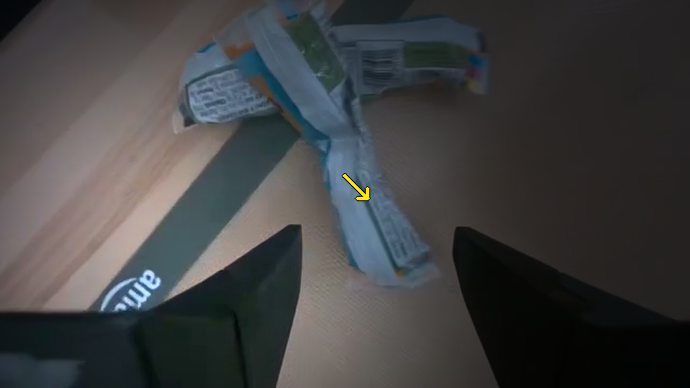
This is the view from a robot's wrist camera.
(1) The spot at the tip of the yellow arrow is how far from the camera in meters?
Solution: 0.137 m
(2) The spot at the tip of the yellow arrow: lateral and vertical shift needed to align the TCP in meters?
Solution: left by 0.002 m; up by 0.005 m
